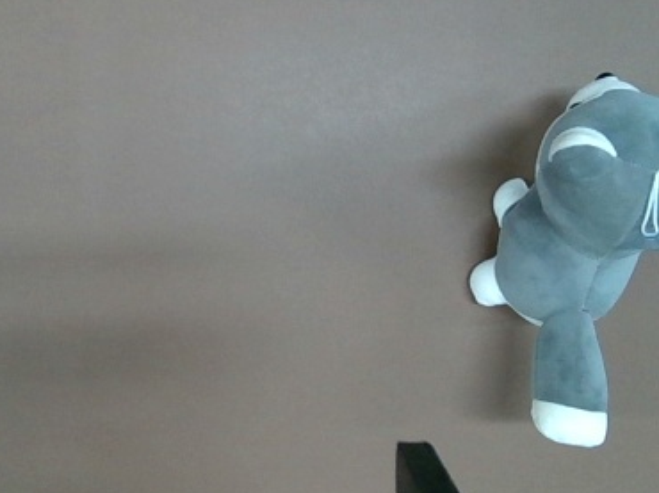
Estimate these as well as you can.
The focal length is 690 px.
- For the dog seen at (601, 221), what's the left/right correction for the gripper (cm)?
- Right 26.0 centimetres.
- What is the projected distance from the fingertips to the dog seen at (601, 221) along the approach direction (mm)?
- 305 millimetres.
